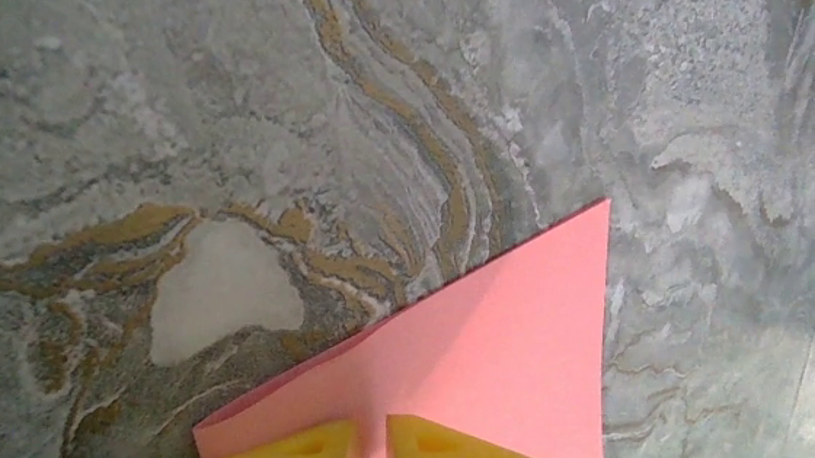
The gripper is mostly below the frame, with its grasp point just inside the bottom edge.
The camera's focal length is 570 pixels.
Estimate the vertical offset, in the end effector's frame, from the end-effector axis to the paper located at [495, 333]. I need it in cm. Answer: 0.6 centimeters up
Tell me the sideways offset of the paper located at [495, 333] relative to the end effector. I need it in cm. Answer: 2.6 centimeters to the right
